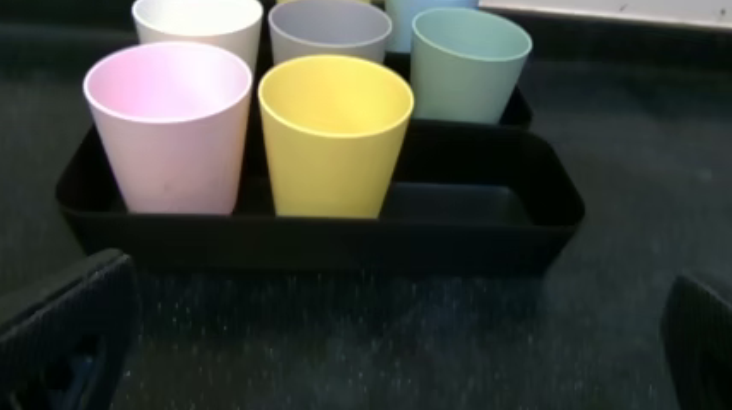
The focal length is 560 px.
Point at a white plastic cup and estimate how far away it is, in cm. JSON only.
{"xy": [195, 12], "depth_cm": 34.1}
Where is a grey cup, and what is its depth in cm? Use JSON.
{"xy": [320, 26], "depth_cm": 34.6}
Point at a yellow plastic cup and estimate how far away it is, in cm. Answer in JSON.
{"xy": [336, 99], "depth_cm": 29.1}
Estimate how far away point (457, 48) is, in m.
0.37
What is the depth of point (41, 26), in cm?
46.6
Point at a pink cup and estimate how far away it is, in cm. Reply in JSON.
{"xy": [168, 87], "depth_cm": 27.9}
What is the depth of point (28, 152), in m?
0.34
